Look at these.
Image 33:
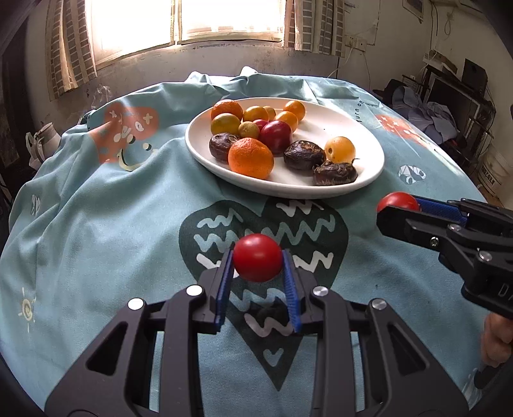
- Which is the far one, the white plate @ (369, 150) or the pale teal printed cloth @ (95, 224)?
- The white plate.
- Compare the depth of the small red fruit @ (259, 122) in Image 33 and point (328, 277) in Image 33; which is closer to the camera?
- Point (328, 277) in Image 33.
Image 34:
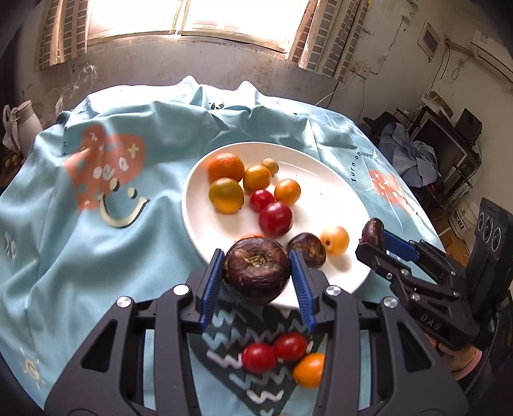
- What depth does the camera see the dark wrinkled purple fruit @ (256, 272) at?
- 105 mm.
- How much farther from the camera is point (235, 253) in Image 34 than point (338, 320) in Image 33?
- 52 mm.
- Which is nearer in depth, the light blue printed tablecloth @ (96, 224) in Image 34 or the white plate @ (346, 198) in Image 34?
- The light blue printed tablecloth.
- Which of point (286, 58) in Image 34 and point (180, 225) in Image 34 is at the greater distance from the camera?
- Point (286, 58) in Image 34.
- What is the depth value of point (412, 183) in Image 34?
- 792 mm.
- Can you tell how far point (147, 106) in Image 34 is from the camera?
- 240 mm.
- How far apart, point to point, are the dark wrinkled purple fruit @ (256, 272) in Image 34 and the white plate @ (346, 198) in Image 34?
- 243 mm.
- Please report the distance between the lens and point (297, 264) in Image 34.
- 101 mm.
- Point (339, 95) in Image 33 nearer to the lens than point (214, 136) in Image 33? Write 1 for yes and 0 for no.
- 0
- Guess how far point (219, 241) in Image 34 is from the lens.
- 204 mm.
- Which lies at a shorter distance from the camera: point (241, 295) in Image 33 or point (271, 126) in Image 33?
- Point (241, 295) in Image 33.
